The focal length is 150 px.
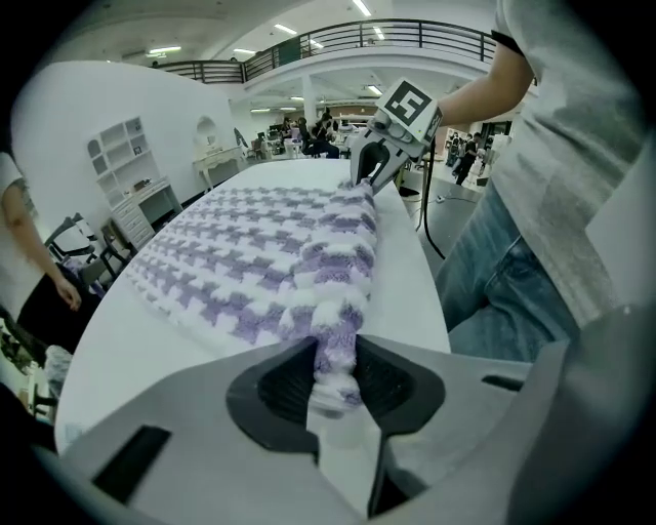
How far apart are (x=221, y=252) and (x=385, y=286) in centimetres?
21.7

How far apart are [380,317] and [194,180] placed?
3.884 meters

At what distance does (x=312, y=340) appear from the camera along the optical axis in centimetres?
10.2

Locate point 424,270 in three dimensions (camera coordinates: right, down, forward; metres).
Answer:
(0.116, 0.011, 0.171)

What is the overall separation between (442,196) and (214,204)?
9.941ft

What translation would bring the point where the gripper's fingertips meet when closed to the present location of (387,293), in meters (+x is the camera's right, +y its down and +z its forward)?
(0.052, -0.020, 0.042)

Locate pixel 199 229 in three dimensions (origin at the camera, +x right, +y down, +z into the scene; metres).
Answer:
(-0.254, -0.062, 0.248)

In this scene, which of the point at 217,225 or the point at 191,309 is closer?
the point at 191,309

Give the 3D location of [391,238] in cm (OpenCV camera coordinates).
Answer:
(8.9, -3.3, 21.4)

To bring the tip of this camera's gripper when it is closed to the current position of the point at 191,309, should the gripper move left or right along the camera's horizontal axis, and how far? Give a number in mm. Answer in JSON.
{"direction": "left", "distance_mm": 166}

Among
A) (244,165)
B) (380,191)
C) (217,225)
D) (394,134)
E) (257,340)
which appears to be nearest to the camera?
(257,340)

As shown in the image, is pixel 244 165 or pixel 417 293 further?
pixel 244 165

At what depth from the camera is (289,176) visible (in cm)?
42.7

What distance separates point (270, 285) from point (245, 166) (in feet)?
13.989

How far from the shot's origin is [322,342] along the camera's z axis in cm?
10.3

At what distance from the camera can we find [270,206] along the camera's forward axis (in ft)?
0.945

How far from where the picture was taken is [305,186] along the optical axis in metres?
0.360

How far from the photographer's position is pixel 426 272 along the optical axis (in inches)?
6.63

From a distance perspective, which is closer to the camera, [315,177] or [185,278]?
[185,278]

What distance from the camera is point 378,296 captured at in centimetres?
15.1

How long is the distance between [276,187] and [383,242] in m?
0.314

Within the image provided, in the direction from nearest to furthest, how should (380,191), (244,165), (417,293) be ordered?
(417,293) → (380,191) → (244,165)

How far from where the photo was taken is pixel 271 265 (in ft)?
0.567

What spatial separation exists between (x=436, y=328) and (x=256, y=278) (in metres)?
0.187

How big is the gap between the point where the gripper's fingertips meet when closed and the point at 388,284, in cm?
8.0

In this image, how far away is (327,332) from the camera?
0.106m
